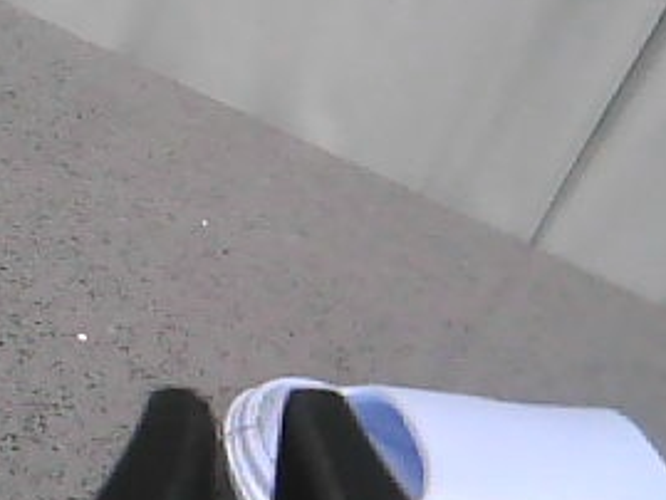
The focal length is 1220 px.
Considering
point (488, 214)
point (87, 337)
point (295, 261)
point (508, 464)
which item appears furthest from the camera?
point (488, 214)

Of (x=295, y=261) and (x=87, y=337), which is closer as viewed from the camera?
(x=87, y=337)

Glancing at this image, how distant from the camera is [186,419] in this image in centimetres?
10.4

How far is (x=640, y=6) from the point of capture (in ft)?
2.160

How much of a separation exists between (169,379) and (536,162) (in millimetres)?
356

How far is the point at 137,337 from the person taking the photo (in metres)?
0.402

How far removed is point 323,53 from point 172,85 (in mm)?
83

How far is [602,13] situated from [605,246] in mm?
139

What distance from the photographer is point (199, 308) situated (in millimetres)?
442

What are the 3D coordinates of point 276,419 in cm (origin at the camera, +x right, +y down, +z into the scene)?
(-1.6, 4.7, 34.5)

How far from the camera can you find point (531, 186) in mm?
697

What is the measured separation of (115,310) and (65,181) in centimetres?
8.6

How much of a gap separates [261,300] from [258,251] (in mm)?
44

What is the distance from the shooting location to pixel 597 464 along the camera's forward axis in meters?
0.358

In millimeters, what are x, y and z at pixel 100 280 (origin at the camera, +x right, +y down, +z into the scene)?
(-80, 11, 420)

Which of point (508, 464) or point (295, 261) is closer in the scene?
point (508, 464)

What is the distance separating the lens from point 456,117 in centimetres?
67.4

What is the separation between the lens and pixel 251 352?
0.433m

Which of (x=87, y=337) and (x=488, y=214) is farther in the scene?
(x=488, y=214)

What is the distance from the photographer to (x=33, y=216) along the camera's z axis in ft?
1.427

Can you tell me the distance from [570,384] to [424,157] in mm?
174

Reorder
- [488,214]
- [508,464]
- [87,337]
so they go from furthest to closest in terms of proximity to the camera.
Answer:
[488,214] > [87,337] > [508,464]

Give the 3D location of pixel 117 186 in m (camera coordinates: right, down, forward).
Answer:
(-0.088, -0.026, 0.494)
